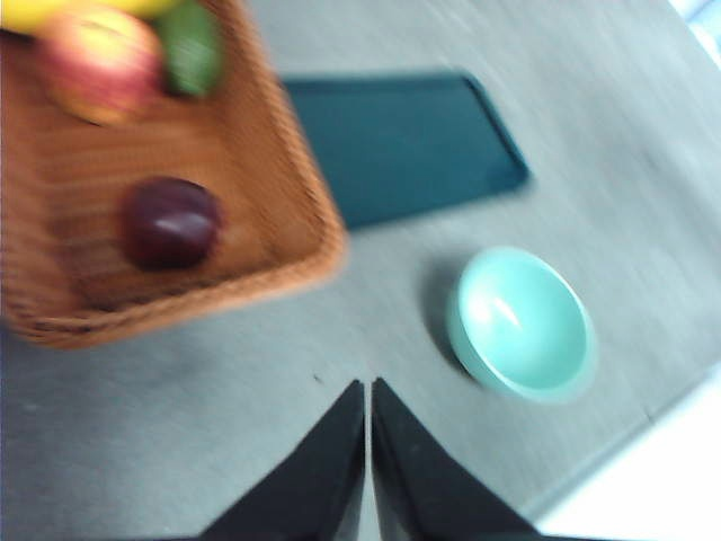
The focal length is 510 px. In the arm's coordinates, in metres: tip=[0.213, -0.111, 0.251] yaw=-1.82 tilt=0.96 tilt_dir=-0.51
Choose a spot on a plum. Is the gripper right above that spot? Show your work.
Plum: at (170, 221)
Spot straight below the gripper: (236, 514)
Error right in the picture ≈ -0.069 m
Error up in the picture ≈ 0.145 m
Picture right, in the arm's axes = (cos(yaw), sin(yaw)) = (cos(-1.82), sin(-1.82)) = (-0.247, -0.969)
Picture up, in the arm's axes = (-sin(yaw), cos(yaw)) = (0.969, -0.247)
Move = error right × picture right + error up × picture up = -0.069 × (-0.247, -0.969) + 0.145 × (0.969, -0.247) = (0.158, 0.031) m
New position = tip + move = (0.213, -0.111) + (0.158, 0.031) = (0.371, -0.080) m
Distance to move = √(0.158² + 0.031²) = 0.161 m
Lined up (within 0.02 m)? 0.161 ≥ 0.02, so no
